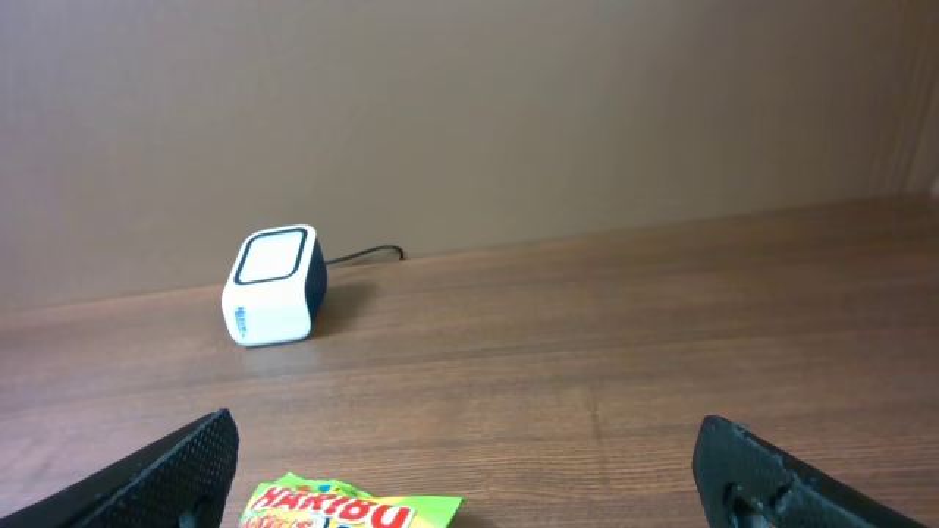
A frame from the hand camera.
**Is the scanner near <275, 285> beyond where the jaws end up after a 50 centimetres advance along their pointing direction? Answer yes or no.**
no

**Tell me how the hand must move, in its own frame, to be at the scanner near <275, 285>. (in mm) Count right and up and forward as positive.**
[-197, -151, 358]

